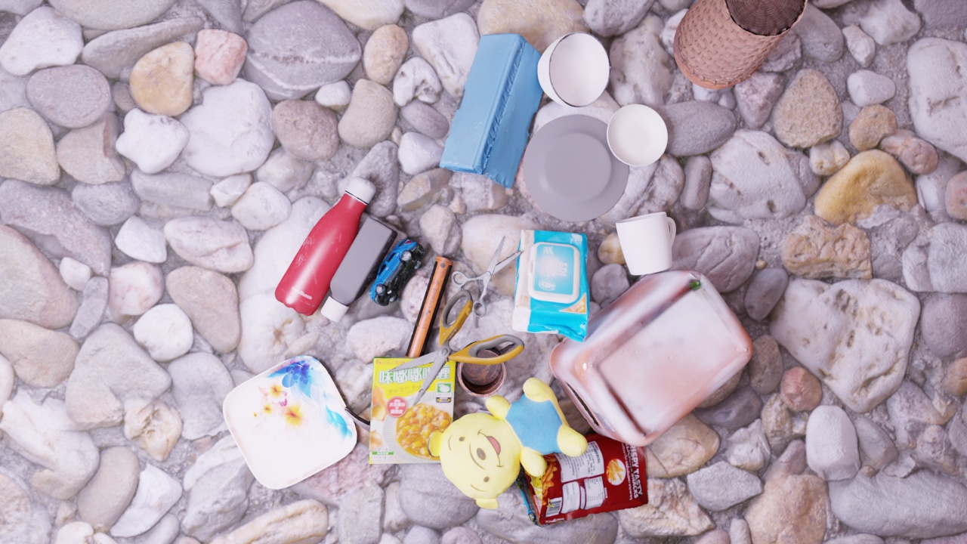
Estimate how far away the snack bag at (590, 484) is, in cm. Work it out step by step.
Edges: (518, 487), (644, 463)
Real size: about 20.8 cm
Size in pixels = sqrt((644 - 518)^2 + (487 - 463)^2) = 128 px
Focal length: about 690 px
Distance = focal length * real size / size in pixels = 690 * 20.8 / 128 = 112.1 cm
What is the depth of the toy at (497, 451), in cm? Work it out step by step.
Edges: (445, 476), (559, 404)
Real size: about 20.8 cm
Size in pixels = sqrt((559 - 445)^2 + (476 - 404)^2) = 135 px
Distance = focal length * real size / size in pixels = 690 * 20.8 / 135 = 106.3 cm
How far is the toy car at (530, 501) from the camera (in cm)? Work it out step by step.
Edges: (522, 469), (536, 524)
Real size: about 9.4 cm
Size in pixels = sqrt((536 - 522)^2 + (524 - 469)^2) = 57 px
Distance = focal length * real size / size in pixels = 690 * 9.4 / 57 = 113.8 cm
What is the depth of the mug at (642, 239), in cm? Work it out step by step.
Edges: (646, 214), (646, 274)
Real size: about 10.0 cm
Size in pixels = 274 - 214 = 60 px
Distance = focal length * real size / size in pixels = 690 * 10.0 / 60 = 115.0 cm
